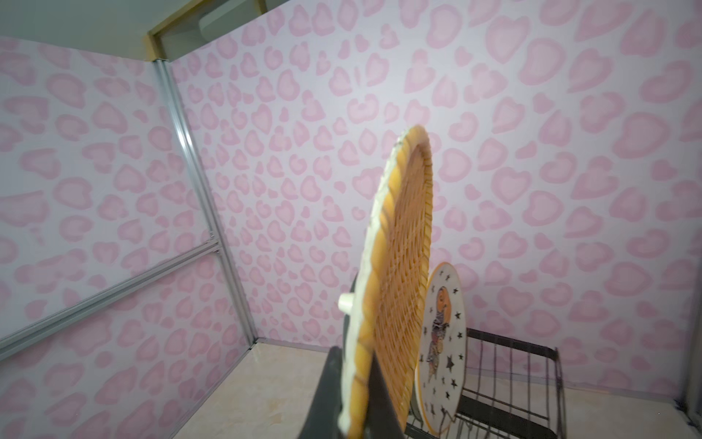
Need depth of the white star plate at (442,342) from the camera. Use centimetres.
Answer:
40.1 cm from the camera.
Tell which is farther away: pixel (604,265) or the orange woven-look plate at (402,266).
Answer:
The farther one is pixel (604,265).
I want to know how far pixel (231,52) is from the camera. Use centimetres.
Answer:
I'd estimate 69.1 cm.
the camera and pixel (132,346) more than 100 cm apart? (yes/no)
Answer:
no
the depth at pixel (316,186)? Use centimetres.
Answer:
It's roughly 71.6 cm from the lens.
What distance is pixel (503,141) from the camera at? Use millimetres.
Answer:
Somewhere near 515 mm.
